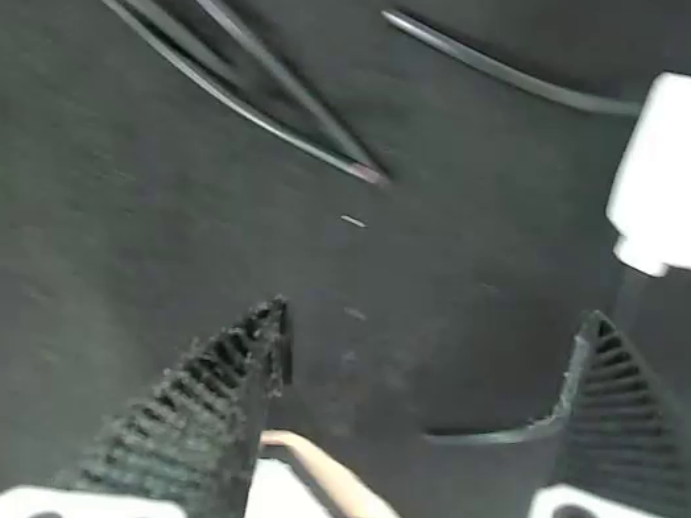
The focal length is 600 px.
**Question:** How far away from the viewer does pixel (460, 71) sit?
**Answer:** Approximately 18.3 cm

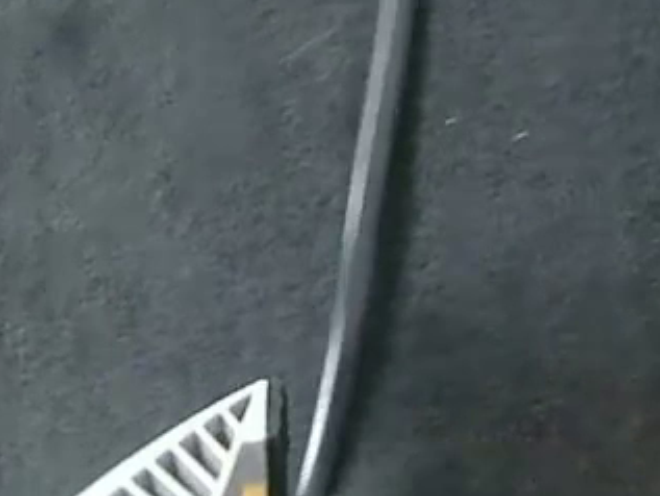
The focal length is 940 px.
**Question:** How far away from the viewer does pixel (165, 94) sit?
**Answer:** Approximately 15.9 cm

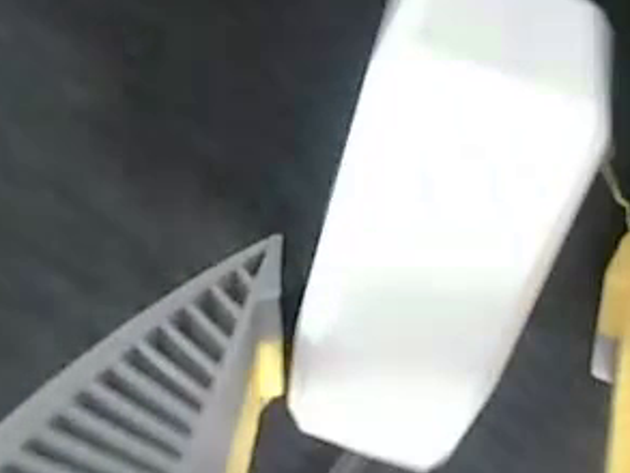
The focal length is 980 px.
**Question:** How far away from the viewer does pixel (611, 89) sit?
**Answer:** Approximately 11.9 cm

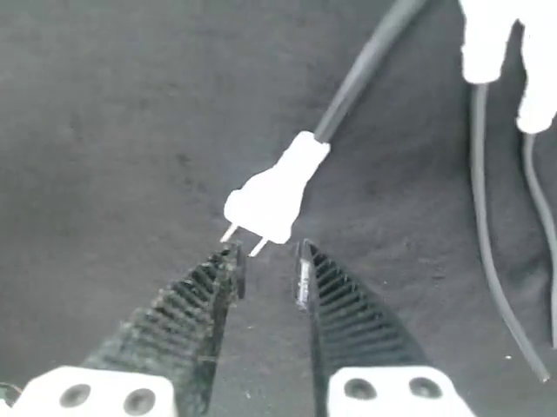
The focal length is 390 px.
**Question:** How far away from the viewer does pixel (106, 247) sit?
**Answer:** Approximately 16.5 cm

